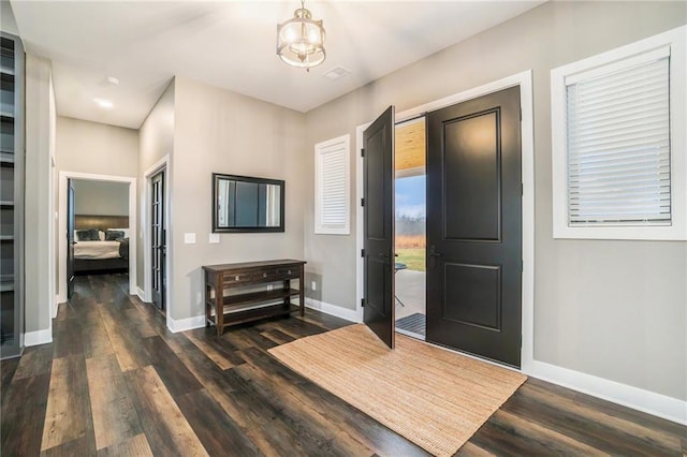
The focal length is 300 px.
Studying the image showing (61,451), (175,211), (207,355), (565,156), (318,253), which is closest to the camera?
(61,451)

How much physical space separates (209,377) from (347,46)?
10.8 feet

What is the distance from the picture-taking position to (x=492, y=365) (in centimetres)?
264

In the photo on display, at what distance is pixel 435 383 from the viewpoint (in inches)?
93.2

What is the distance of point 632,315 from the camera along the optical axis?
6.72ft

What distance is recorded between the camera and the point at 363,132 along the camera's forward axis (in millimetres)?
3834

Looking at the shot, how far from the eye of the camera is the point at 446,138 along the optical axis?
2.96m

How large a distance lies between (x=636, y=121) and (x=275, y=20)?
113 inches

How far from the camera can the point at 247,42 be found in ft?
9.66

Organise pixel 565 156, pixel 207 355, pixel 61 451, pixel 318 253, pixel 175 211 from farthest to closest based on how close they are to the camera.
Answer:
pixel 318 253, pixel 175 211, pixel 207 355, pixel 565 156, pixel 61 451

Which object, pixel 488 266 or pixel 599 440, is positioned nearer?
pixel 599 440

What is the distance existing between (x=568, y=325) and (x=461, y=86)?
2284mm

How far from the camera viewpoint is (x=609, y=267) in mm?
2141

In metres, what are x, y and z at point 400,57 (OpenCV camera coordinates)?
(0.61, -1.83, 3.22)

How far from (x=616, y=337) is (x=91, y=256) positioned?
9.99 m

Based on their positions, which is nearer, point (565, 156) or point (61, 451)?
point (61, 451)

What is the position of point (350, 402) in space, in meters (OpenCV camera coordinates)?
(0.05, 1.23, 2.12)

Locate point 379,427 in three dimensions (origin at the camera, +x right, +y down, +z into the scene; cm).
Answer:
(22, 123, 186)

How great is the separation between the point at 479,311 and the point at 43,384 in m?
3.62

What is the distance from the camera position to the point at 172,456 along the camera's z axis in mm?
1599

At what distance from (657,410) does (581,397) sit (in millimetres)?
391

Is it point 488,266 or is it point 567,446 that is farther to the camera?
point 488,266

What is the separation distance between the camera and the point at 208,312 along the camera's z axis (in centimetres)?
377
